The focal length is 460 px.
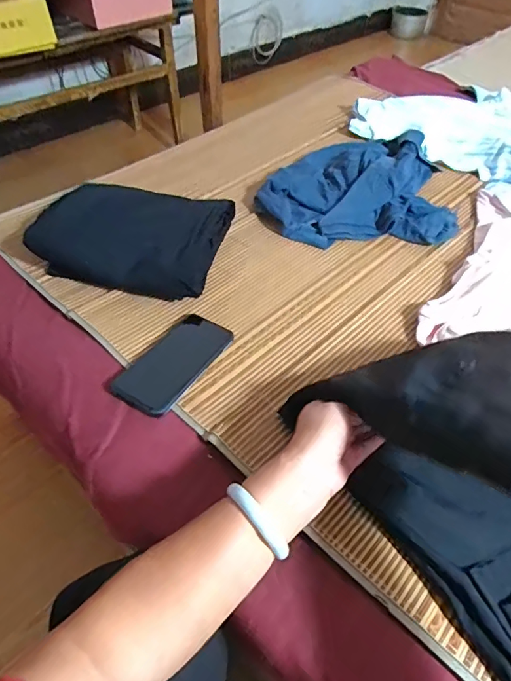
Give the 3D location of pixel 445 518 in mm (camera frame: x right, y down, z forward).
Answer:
(187, 175, 447)

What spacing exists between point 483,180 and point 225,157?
1.713 feet

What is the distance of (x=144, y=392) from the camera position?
543 millimetres

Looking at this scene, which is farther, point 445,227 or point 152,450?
point 445,227

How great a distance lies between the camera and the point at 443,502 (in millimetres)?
459

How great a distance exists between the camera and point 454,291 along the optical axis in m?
0.677

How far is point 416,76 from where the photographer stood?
117.4 cm

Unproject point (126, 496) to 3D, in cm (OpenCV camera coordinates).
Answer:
(-14.1, 17.1, 49.8)

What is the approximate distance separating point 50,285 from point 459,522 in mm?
605

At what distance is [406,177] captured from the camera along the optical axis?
0.812 m

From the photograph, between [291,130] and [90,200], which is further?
[291,130]

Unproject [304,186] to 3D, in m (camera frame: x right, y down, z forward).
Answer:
(0.088, -0.275, 0.813)

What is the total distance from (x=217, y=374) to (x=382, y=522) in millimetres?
254

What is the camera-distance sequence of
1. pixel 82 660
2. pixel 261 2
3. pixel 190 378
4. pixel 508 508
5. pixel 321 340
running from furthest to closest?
pixel 261 2, pixel 321 340, pixel 190 378, pixel 508 508, pixel 82 660

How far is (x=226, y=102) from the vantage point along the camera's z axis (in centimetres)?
196.0

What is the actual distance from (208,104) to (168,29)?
234 mm

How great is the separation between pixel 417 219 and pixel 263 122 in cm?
46.0

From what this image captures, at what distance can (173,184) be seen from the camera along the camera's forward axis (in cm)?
83.1

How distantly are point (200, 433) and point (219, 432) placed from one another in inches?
0.82

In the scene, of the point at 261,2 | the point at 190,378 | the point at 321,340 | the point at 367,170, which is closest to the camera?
the point at 190,378

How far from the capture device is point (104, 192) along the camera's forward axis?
0.746 m

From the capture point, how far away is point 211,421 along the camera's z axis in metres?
0.528

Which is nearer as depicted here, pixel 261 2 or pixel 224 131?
pixel 224 131
